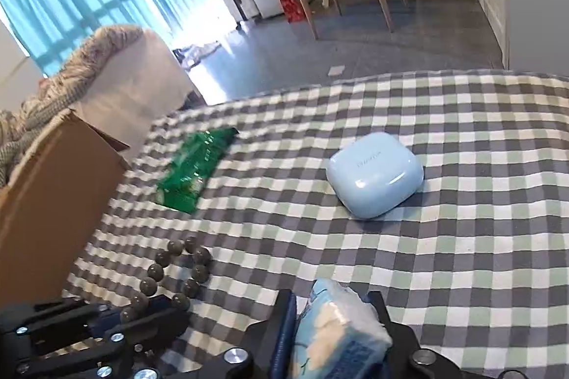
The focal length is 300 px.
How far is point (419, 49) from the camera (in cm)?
119.0
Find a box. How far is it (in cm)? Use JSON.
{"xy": [74, 178], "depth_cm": 23.5}
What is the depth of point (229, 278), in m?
0.176
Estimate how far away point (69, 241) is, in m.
0.228
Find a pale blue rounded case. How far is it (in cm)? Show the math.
Pixel: (374, 174)
Endpoints: (339, 197), (409, 150)
Apparent size = √((409 - 339)² + (197 - 150)²) = 84 px
True size ≈ 4.7 cm
Distance = focal length × true size / apparent size = 300 × 4.7 / 84 = 16.8 cm
